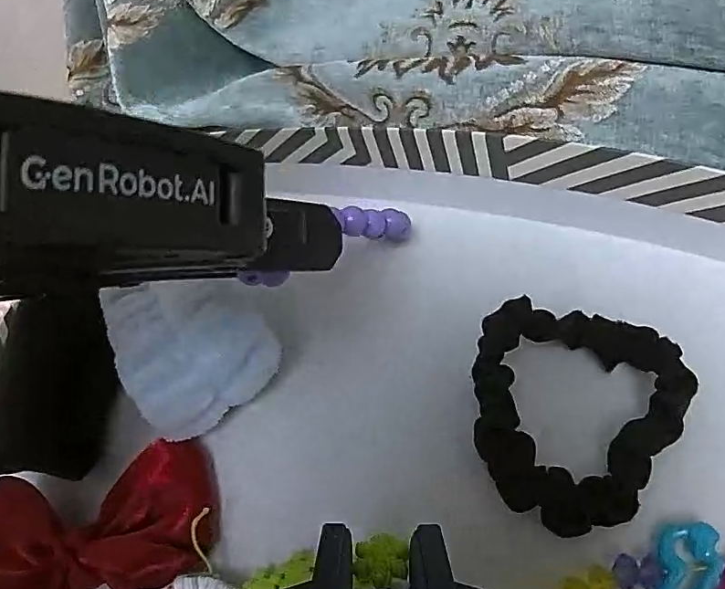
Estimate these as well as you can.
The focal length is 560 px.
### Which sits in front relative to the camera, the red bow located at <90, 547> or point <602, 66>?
red bow located at <90, 547>

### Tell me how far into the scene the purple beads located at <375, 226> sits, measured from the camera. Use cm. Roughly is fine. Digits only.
21

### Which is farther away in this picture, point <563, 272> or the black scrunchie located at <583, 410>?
point <563, 272>

